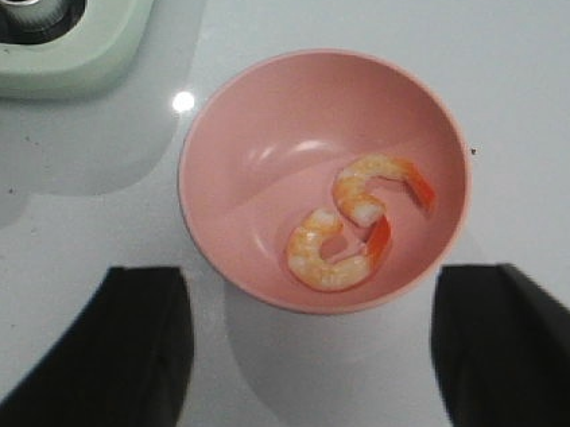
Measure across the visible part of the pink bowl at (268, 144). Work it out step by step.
Physical size ≈ 13.2 cm
Opposite edges: (179, 181), (469, 181)
Apparent size = 469 - 179 = 290 px
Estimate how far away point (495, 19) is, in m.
0.418
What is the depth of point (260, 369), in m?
0.321
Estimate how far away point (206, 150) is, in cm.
32.3
